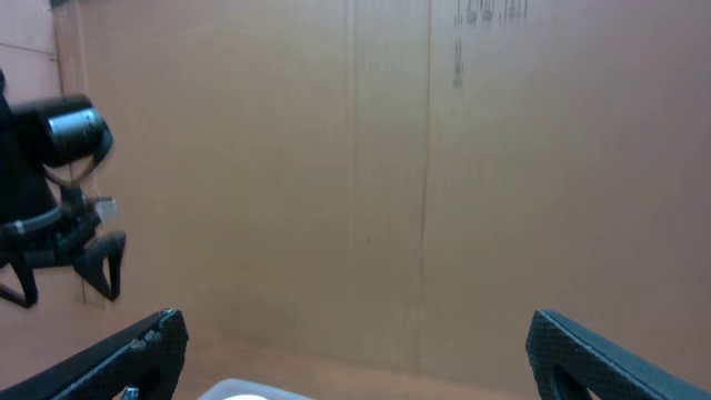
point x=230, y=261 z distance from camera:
79 cm.
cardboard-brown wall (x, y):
x=422, y=167
